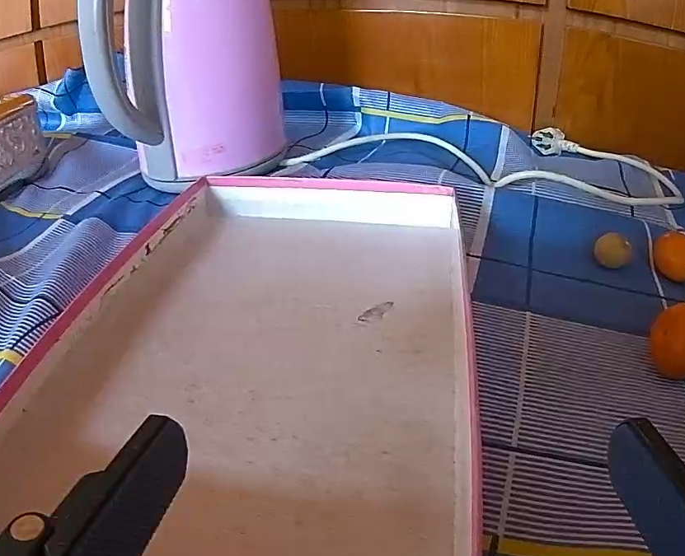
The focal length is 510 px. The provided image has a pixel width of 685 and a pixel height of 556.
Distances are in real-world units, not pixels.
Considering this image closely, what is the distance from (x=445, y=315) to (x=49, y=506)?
210 mm

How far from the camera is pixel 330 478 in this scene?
0.585 ft

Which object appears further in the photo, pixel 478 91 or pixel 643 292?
pixel 478 91

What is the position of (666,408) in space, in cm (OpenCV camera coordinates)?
(15.3, 6.4, 20.1)

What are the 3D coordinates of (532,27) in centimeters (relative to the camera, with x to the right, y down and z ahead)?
(19.8, -27.0, 46.7)

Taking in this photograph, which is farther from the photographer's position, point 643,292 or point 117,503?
point 643,292

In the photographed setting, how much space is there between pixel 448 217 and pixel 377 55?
11.65 inches

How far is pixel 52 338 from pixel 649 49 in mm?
582

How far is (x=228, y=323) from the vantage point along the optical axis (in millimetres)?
261

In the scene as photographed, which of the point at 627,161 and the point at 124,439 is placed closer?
the point at 124,439

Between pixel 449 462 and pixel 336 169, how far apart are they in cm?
30.2

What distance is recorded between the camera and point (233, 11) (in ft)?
1.19

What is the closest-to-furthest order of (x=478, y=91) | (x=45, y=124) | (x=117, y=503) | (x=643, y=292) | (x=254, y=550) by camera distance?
(x=117, y=503)
(x=254, y=550)
(x=643, y=292)
(x=478, y=91)
(x=45, y=124)

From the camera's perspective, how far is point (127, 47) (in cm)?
35.4

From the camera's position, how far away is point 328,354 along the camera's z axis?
23.9 centimetres

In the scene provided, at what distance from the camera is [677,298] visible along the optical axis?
28.3 centimetres

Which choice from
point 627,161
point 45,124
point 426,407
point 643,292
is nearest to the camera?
point 426,407

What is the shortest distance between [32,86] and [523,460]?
2.934 feet

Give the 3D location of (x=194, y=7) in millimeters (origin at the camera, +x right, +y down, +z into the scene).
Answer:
(-120, -208, 343)

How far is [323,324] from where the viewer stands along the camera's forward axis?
0.849 feet

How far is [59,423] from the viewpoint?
0.640 feet

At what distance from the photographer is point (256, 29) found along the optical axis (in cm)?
38.4

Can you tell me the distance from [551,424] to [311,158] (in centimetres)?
33.6
